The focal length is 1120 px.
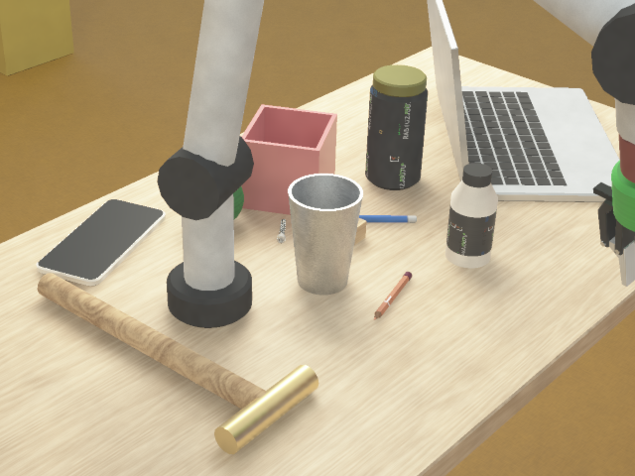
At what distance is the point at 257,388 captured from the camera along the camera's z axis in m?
0.987

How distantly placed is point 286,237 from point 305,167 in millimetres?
81

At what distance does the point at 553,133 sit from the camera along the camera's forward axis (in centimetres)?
145.8

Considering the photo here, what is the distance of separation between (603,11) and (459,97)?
0.505m

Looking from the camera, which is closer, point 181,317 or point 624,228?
point 624,228

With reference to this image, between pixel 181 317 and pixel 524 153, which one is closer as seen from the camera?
pixel 181 317

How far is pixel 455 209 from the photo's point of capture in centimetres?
117.9

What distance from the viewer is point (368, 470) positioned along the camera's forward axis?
94.0 cm

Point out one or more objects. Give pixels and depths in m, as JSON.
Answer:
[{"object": "bin", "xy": [286, 159], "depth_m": 1.251}, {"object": "pencil", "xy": [393, 295], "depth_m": 1.144}, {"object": "phone", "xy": [101, 242], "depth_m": 1.213}, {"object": "hammer", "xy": [191, 366], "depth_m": 1.015}]

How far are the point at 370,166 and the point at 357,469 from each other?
0.487 meters

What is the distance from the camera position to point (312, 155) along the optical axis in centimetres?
124.1

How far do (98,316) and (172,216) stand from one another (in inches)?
8.99

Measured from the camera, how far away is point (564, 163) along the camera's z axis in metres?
1.389

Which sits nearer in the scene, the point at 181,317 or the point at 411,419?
the point at 411,419

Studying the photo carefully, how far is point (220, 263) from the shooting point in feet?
3.551

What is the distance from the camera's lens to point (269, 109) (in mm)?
1329

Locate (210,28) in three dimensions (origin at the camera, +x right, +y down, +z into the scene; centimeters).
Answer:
(-9.0, -17.7, 94.5)

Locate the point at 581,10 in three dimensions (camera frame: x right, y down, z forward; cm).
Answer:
(17.8, -15.3, 75.6)
